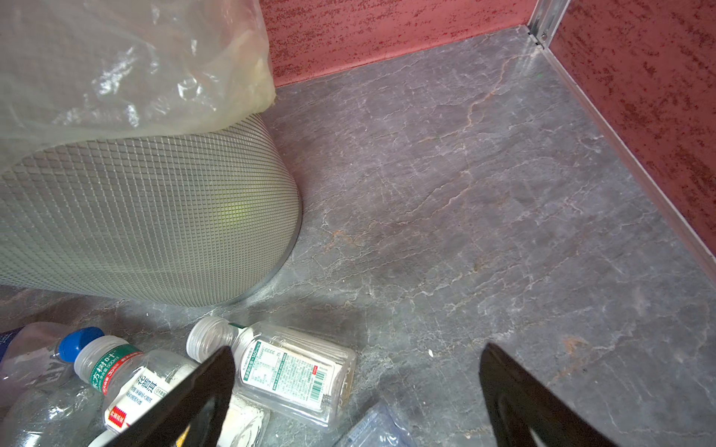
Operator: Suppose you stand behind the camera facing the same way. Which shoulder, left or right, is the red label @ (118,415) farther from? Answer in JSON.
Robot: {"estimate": "right"}
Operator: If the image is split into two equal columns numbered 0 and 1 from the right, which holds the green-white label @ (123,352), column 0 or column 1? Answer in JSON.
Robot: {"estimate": "column 1"}
